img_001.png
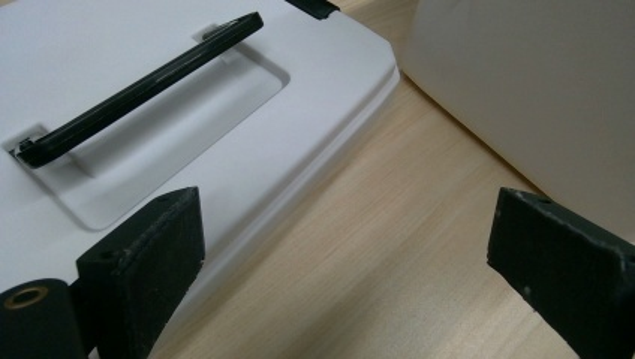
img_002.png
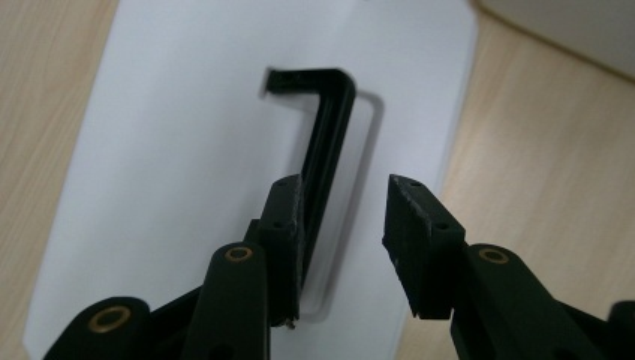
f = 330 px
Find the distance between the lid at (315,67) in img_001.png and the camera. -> 16.8 centimetres or so.
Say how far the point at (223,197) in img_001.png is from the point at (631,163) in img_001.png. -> Best guess: 16.7 centimetres.
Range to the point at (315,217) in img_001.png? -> I'd estimate 15.6 centimetres.
